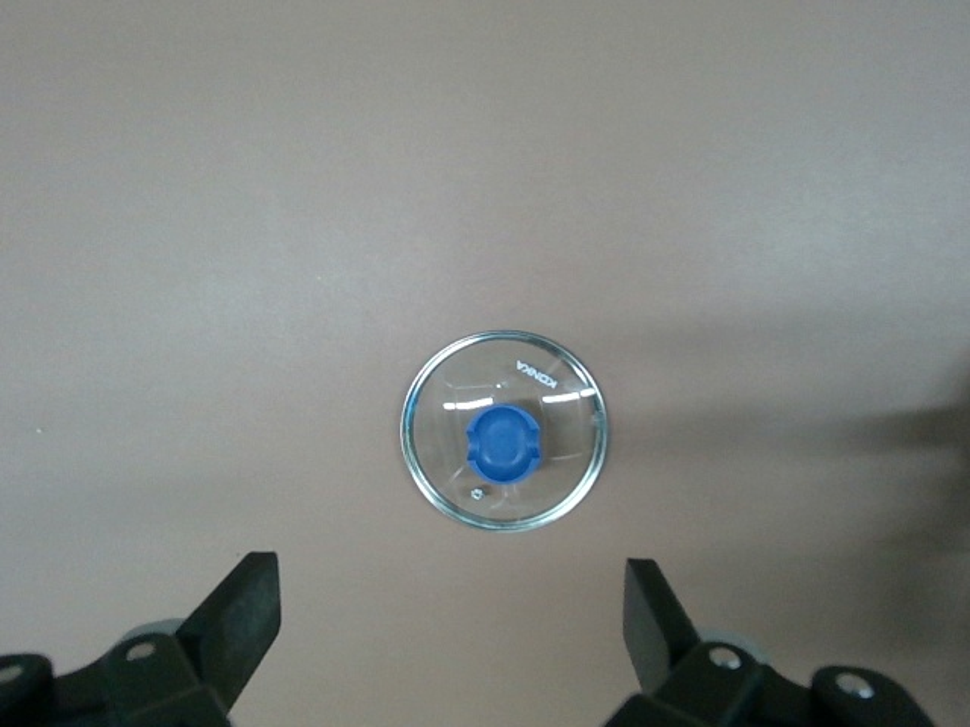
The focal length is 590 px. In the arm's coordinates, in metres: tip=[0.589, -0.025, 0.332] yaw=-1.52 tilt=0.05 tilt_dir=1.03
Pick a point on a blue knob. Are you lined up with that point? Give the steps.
Blue knob: at (503, 432)
Going straight down, the gripper lands at: (491, 428)
Error right in the image ≈ 0.010 m
Error up in the image ≈ -0.003 m
Image right, in the arm's axes = (cos(yaw), sin(yaw)) = (cos(-1.52), sin(-1.52)) = (0.051, -0.999)
Image up, in the arm's axes = (-sin(yaw), cos(yaw)) = (0.999, 0.051)
Move = error right × image right + error up × image up = 0.010 × (0.051, -0.999) + (-0.003) × (0.999, 0.051) = (-0.002, -0.010) m
Target = tip + move = (0.589, -0.025) + (-0.002, -0.010) = (0.587, -0.035) m
Distance to move = √((-0.002)² + (-0.010)²) = 0.010 m
Lined up (within 0.02 m)? 0.010 < 0.02, so yes
